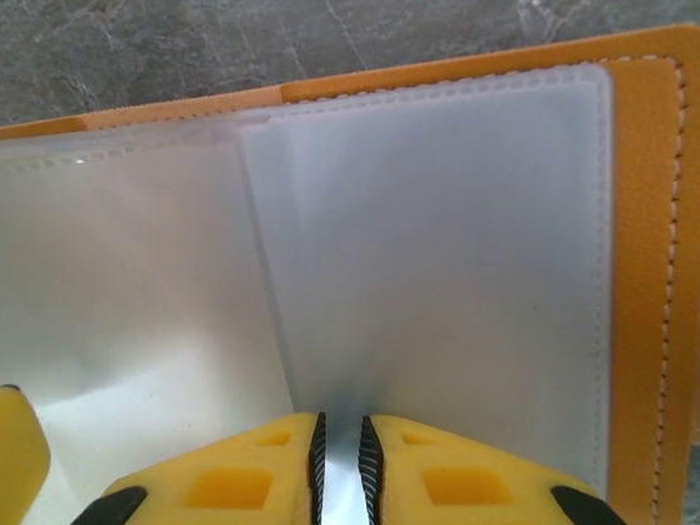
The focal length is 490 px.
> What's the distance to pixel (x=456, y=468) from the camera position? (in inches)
Looks like 2.7 in.
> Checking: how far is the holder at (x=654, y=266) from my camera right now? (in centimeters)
6.9 cm from the camera.
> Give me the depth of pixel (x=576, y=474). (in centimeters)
8.3 cm or so.
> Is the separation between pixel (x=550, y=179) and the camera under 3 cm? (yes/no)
no
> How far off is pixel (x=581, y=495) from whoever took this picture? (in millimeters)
Looks like 61 mm.
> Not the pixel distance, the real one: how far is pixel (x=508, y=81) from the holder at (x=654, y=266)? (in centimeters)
About 3.4 cm.
